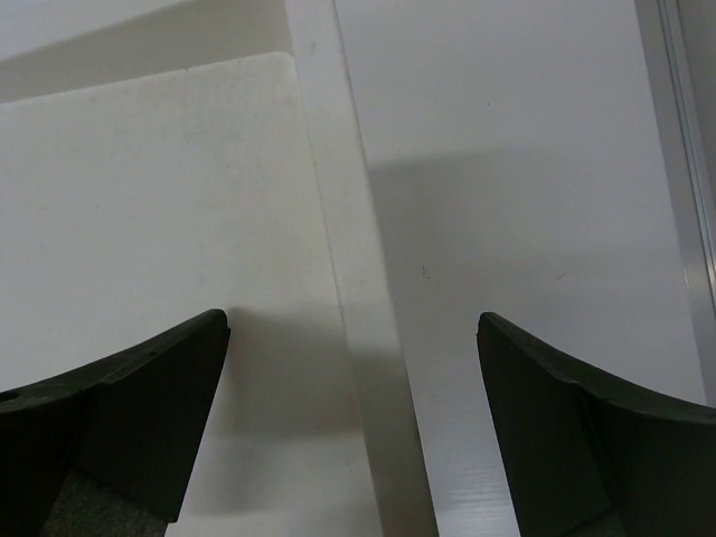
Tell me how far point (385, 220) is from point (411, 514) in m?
0.30

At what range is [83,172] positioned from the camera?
157 millimetres

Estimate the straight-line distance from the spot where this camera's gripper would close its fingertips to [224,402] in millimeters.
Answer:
52

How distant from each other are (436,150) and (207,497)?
1.100ft

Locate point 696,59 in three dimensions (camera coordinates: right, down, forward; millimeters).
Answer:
(320, -200, 423)

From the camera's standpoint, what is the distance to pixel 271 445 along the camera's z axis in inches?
5.82

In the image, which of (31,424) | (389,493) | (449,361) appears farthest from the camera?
(449,361)

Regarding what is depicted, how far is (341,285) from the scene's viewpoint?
118 millimetres

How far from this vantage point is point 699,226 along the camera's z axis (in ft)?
1.33

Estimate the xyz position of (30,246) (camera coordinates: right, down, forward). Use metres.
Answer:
(-0.121, -0.007, 0.155)

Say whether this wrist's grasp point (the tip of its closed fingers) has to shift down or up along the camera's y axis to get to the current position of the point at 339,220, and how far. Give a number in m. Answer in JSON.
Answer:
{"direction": "up", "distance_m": 0.031}

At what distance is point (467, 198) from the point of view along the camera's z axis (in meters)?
0.40

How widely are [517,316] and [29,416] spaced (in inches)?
14.66

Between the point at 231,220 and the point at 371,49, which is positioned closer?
the point at 231,220

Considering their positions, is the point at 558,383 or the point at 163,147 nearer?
the point at 558,383

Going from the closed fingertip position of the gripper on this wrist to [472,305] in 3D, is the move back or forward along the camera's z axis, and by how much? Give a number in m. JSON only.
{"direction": "forward", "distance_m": 0.241}

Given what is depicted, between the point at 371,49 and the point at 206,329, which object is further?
the point at 371,49

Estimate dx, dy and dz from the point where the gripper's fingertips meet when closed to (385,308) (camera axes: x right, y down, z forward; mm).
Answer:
(10, -8, -32)

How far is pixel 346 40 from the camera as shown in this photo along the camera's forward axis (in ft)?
1.35

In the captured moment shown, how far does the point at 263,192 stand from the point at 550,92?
352mm

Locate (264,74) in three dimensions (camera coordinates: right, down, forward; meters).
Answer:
(-0.038, -0.070, 0.160)

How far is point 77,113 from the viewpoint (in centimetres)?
15.9

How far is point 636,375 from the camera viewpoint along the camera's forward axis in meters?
0.39

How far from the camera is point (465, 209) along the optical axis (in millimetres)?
397

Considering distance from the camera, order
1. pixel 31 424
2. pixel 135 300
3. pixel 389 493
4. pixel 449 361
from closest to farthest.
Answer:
pixel 31 424
pixel 389 493
pixel 135 300
pixel 449 361

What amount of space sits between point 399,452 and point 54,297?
0.13 meters

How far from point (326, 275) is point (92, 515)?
9.1 cm
